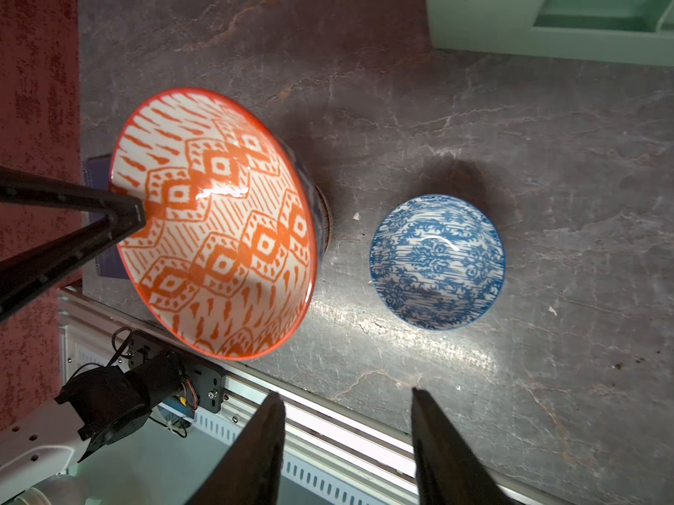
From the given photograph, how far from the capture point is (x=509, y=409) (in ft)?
1.001

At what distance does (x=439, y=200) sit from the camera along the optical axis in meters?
0.254

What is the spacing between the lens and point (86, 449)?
0.322m

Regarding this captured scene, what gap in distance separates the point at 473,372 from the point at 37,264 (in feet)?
1.179

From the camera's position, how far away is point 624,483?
27.7 centimetres

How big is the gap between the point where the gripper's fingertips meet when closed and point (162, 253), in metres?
0.134

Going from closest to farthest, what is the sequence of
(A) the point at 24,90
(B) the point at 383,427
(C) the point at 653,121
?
(C) the point at 653,121 < (B) the point at 383,427 < (A) the point at 24,90

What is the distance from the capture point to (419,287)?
0.305 m

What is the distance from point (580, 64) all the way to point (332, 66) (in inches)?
9.38

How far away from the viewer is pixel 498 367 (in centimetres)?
30.3

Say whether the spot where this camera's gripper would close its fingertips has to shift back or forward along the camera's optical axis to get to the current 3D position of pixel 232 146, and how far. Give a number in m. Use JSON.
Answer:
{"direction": "forward", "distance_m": 0.055}

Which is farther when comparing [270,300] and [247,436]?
[270,300]

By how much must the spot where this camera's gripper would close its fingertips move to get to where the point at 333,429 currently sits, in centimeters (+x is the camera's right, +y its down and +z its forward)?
(-0.7, 17.1, 28.8)

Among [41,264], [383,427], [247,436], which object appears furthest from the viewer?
[383,427]

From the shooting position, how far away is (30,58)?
0.460 meters

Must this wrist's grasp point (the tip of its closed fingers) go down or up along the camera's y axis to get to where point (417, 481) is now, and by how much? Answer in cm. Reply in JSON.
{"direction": "down", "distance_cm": 1.9}

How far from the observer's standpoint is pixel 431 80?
288mm

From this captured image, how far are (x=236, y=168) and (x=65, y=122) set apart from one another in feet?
1.895

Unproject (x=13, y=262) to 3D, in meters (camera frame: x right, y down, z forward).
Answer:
(-0.146, 0.004, 0.132)

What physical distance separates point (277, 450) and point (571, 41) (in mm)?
329

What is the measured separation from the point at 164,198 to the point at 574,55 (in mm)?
341

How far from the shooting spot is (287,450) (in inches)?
16.34

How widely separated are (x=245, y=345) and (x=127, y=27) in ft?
1.689

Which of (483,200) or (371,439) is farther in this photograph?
(371,439)

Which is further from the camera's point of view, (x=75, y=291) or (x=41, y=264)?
(x=75, y=291)

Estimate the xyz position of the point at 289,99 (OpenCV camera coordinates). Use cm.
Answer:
(-5.7, -17.4, 34.5)

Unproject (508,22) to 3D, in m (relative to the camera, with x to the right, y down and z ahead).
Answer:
(0.136, -0.169, 0.217)
